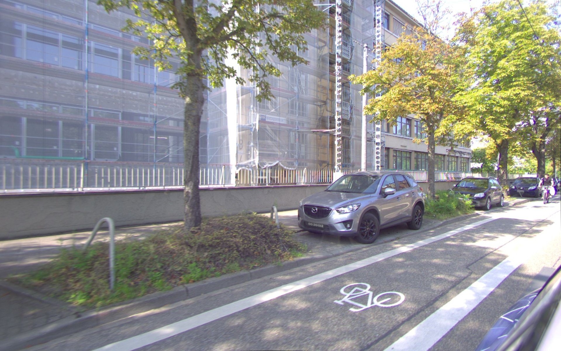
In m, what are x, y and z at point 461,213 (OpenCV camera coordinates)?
(6.86, 1.47, 10.78)

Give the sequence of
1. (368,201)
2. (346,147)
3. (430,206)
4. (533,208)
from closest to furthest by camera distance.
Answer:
(368,201), (430,206), (533,208), (346,147)

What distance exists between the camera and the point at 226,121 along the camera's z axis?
15606mm

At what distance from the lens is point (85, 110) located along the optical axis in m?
13.5

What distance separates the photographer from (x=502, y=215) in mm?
10813

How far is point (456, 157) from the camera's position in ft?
161

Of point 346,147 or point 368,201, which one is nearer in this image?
point 368,201

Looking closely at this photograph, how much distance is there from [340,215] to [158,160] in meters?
12.1

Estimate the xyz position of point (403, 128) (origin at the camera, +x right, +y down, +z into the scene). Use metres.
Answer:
(16.43, -5.39, 37.53)

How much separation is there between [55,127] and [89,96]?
2.90m

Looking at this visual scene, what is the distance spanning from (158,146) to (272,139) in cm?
624

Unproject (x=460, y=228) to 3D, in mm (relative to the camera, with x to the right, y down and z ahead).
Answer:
(5256, 1548, 8293)

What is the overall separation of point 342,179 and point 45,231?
7.48 meters

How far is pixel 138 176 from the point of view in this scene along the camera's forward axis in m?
8.10

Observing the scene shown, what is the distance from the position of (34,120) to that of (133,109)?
4.00 meters

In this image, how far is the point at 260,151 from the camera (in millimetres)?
16341

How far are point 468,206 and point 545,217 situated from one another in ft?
7.44

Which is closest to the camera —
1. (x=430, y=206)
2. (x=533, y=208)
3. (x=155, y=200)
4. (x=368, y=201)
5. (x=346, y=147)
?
(x=368, y=201)

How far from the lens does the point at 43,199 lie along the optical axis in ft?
21.9

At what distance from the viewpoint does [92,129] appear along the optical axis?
13640 mm

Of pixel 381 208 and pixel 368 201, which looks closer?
pixel 368 201

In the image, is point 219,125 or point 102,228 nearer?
point 102,228

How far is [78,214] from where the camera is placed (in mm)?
7124
